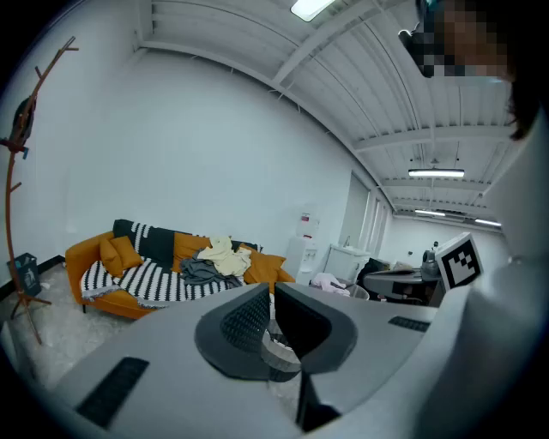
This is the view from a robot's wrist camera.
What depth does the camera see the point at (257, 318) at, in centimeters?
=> ~8.2 cm
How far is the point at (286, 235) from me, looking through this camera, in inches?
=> ~66.9 in
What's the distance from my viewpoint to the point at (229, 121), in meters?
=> ~1.180 m
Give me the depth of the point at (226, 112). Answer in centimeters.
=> ~114.1 cm
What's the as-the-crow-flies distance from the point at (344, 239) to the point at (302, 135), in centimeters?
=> ~235.9 cm
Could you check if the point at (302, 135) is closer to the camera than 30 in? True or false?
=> false
